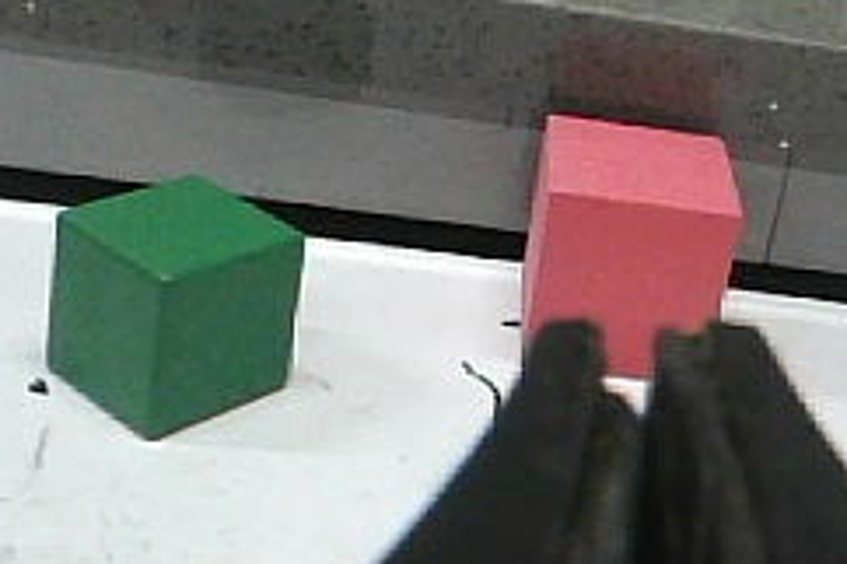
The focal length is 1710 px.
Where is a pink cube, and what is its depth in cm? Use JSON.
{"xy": [635, 243], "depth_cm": 51.2}
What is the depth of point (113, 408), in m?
0.46
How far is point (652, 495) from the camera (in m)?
0.12
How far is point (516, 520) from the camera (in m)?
0.09
